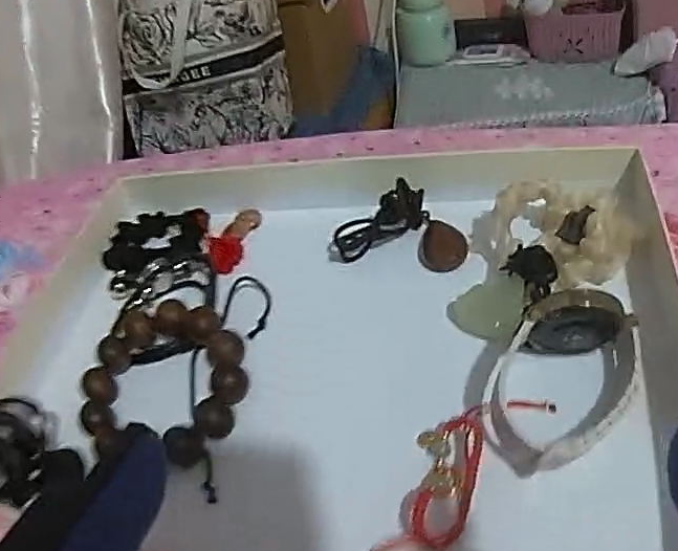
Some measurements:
Question: What distance is the spot at (15, 29) from the camera at?
Answer: roughly 68.0cm

Question: What distance is the spot at (468, 342) from the camera at?
Answer: roughly 29.8cm

Question: What distance is the spot at (337, 46) from the camera at?
Answer: roughly 115.3cm

Question: What distance is the spot at (258, 393) from the camera at?
Answer: roughly 30.2cm

Question: What distance is the spot at (403, 498) from the camera at?
Answer: roughly 24.8cm

